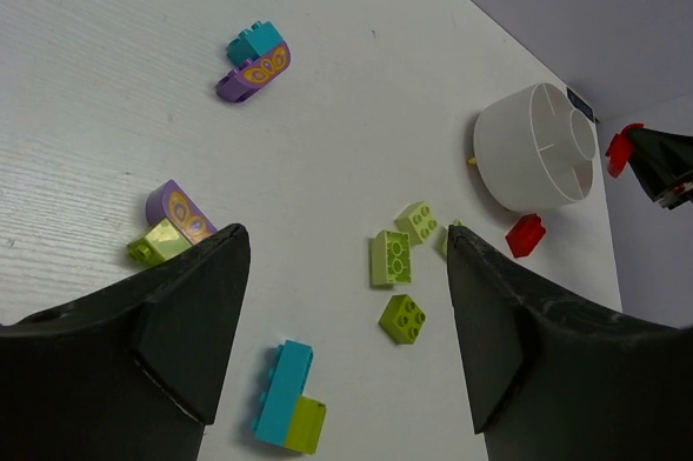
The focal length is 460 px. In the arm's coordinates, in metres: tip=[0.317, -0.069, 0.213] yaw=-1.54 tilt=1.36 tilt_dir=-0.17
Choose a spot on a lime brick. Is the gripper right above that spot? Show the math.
Lime brick: pixel (401, 320)
Going straight down, the gripper lands at: (135, 299)
Offset right in the picture ≈ 0.214 m
Offset up in the picture ≈ 0.001 m
Picture right, in the arm's axes = (cos(yaw), sin(yaw)) = (cos(-1.54), sin(-1.54)) = (0.031, -1.000)
Picture up, in the arm's axes = (-sin(yaw), cos(yaw)) = (1.000, 0.031)
Move = offset right × picture right + offset up × picture up = 0.214 × (0.031, -1.000) + 0.001 × (1.000, 0.031) = (0.008, -0.214) m
Goal = tip + move = (0.317, -0.069) + (0.008, -0.214) = (0.325, -0.283) m
Distance to move = √(0.008² + (-0.214)²) = 0.214 m
Lined up (within 0.02 m)? 0.214 ≥ 0.02, so no
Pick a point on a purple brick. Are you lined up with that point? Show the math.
Purple brick: pixel (242, 81)
Going straight down, the gripper lands at: (135, 299)
Offset right in the picture ≈ 0.035 m
Offset up in the picture ≈ 0.158 m
Picture right, in the arm's axes = (cos(yaw), sin(yaw)) = (cos(-1.54), sin(-1.54)) = (0.031, -1.000)
Picture up, in the arm's axes = (-sin(yaw), cos(yaw)) = (1.000, 0.031)
Move = offset right × picture right + offset up × picture up = 0.035 × (0.031, -1.000) + 0.158 × (1.000, 0.031) = (0.159, -0.030) m
Goal = tip + move = (0.317, -0.069) + (0.159, -0.030) = (0.476, -0.099) m
Distance to move = √(0.159² + (-0.030)²) = 0.162 m
Lined up (within 0.02 m)? 0.162 ≥ 0.02, so no
